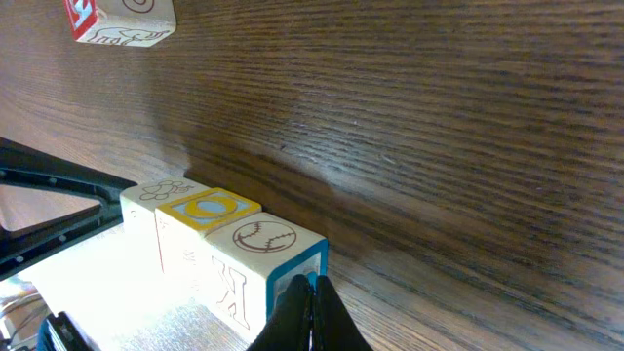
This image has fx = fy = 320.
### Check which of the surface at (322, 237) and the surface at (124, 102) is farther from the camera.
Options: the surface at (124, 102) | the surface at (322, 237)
the surface at (124, 102)

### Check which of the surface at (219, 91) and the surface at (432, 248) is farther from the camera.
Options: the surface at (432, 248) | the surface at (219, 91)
the surface at (219, 91)

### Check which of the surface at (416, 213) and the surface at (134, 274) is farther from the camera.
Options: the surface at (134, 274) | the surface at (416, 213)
the surface at (134, 274)

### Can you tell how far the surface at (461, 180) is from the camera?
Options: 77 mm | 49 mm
77 mm

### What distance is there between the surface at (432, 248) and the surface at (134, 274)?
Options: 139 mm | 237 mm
237 mm

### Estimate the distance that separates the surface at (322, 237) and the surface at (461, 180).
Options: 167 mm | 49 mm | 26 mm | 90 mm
49 mm

